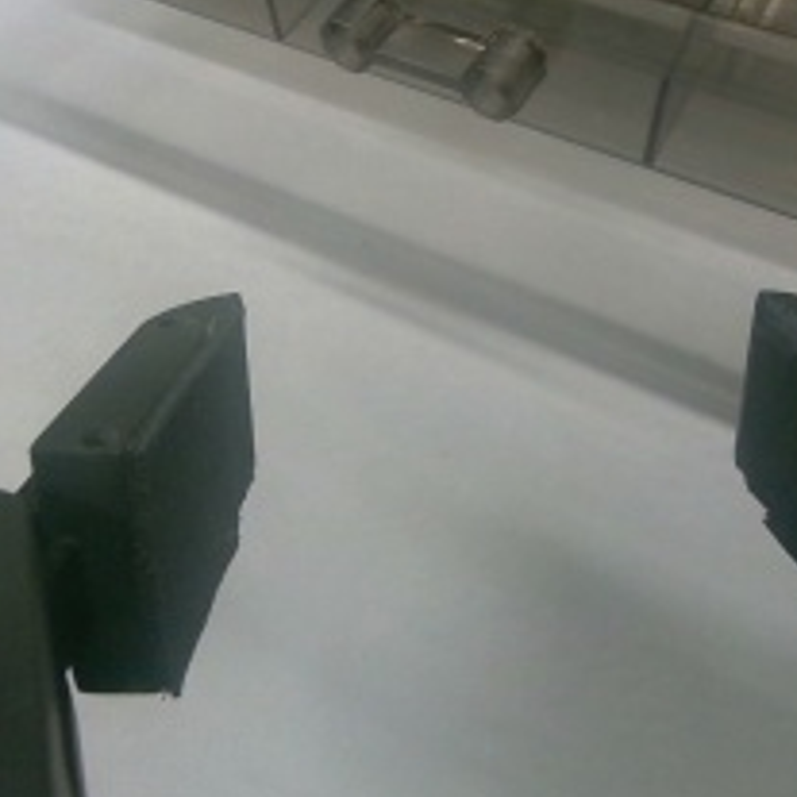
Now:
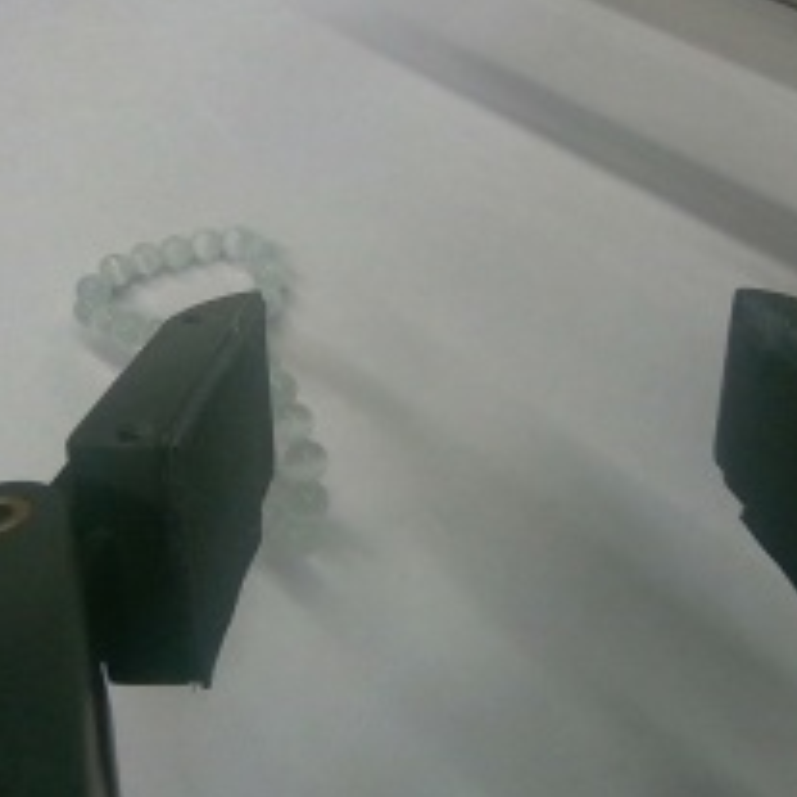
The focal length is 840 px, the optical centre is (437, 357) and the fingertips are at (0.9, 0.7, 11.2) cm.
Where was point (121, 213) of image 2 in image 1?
out of view
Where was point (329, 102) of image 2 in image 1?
out of view
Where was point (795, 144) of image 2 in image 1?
[338, 154]
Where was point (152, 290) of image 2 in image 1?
out of view
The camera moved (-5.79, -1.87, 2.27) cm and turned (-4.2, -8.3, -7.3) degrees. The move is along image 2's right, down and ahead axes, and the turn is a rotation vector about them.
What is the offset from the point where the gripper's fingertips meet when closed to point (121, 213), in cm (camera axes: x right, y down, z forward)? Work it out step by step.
Match in image 1: out of view, so can't triangulate
Depth ≈ 16.7 cm
Right of the camera = (x - centre x) × depth / focal length = (121 - 437) × 16.7 / 840 = -6.3 cm
Down from the camera = (y - centre y) × depth / focal length = (213 - 357) × 16.7 / 840 = -2.9 cm
From the fingertips = (right, down, depth) - fingertips = (-6.3, -2.9, 16.7) - (0.9, 0.7, 11.2) = (-7.2, -3.6, 5.5) cm
Between the fingers? no
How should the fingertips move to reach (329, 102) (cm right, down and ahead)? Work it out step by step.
Match in image 1: out of view, so can't triangulate
Depth ≈ 17.7 cm
Right of the camera = (x - centre x) × depth / focal length = (329 - 437) × 17.7 / 840 = -2.3 cm
Down from the camera = (y - centre y) × depth / focal length = (102 - 357) × 17.7 / 840 = -5.4 cm
From the fingertips = (right, down, depth) - fingertips = (-2.3, -5.4, 17.7) - (0.9, 0.7, 11.2) = (-3.2, -6.1, 6.5) cm
Between the fingers? no
